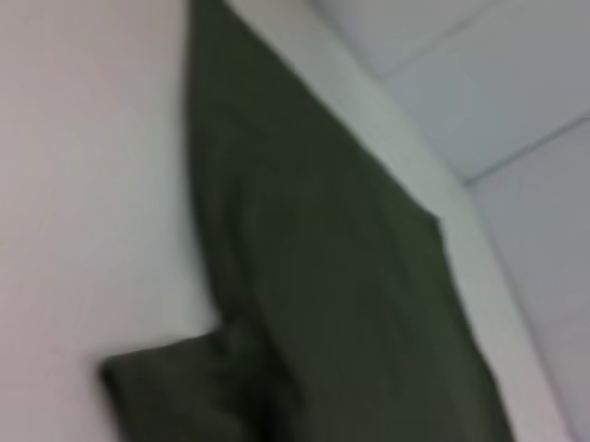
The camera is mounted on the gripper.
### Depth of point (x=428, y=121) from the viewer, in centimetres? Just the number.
111.5

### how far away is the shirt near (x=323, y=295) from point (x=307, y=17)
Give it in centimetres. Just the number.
59.3

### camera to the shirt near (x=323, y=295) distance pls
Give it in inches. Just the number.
17.8

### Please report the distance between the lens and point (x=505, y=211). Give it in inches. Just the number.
44.3

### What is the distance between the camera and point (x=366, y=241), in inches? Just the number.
23.7

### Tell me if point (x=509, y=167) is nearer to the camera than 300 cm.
yes

